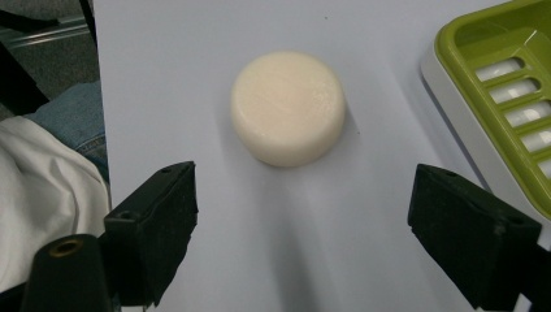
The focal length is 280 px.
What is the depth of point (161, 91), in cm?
19.7
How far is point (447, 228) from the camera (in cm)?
7.4
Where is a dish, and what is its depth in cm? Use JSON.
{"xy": [507, 83], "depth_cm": 18.5}
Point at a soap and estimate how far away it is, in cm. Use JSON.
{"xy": [287, 108], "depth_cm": 14.9}
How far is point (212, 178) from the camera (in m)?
0.176
